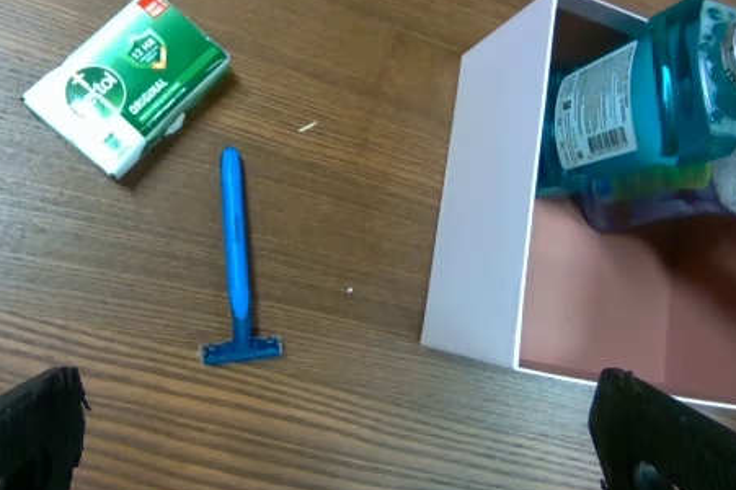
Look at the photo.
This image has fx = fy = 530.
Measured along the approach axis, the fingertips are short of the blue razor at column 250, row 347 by 146 millimeters.
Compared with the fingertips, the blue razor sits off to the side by 46 millimeters to the left.
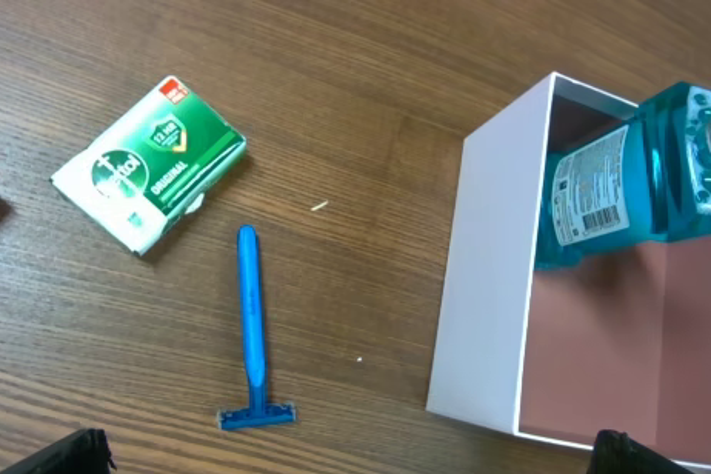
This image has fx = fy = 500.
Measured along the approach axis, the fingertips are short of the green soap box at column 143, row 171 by 185 millimeters.
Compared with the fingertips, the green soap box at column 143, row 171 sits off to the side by 107 millimeters to the left.
